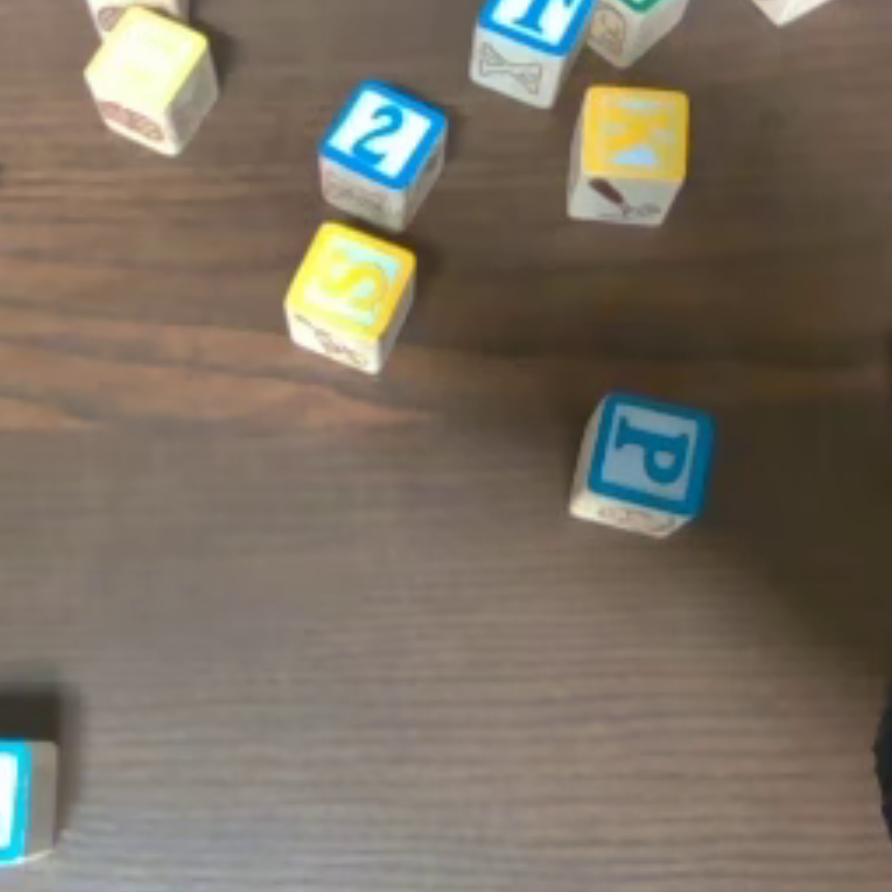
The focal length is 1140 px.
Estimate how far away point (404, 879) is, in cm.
30.5
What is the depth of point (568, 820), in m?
0.31
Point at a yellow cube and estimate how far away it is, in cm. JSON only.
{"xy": [634, 120], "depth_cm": 33.7}
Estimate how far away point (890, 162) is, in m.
0.36
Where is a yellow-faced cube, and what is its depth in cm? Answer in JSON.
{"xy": [348, 292], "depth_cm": 32.7}
